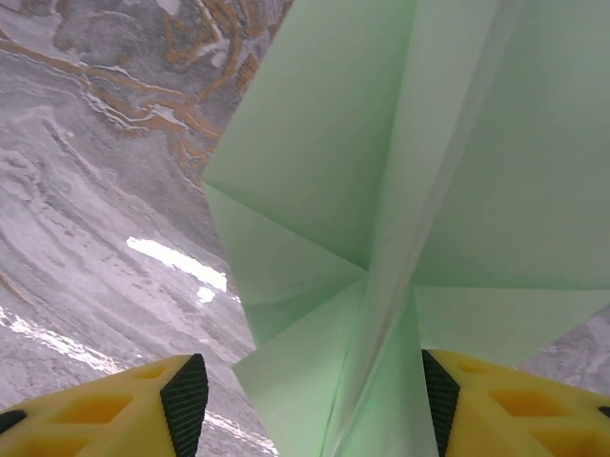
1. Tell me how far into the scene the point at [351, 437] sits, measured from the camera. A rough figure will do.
Estimated at 0.12 metres.
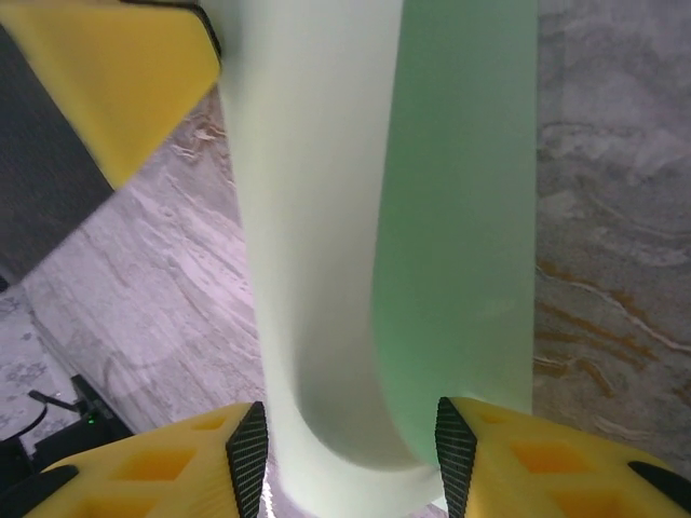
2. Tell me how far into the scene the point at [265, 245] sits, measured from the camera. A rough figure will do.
Estimated at 0.14 metres.
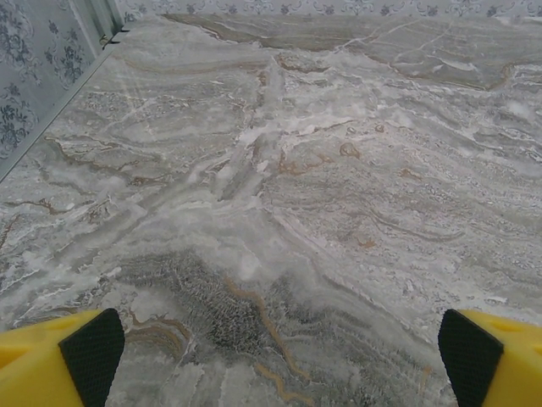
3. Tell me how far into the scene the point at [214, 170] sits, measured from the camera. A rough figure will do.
Estimated at 0.23 metres.
